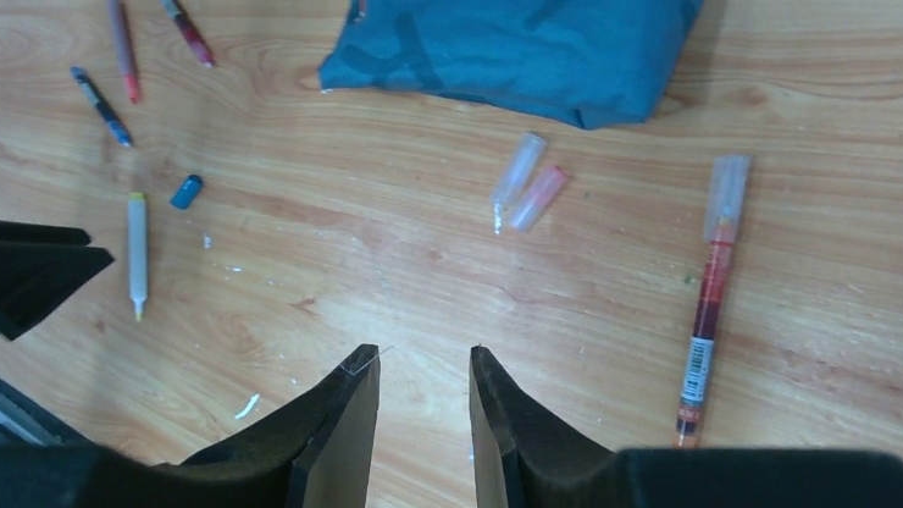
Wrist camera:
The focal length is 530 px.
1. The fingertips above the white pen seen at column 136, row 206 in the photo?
no
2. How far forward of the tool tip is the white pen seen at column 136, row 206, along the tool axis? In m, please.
~0.266 m
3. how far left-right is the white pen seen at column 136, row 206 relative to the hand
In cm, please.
26.4 cm left
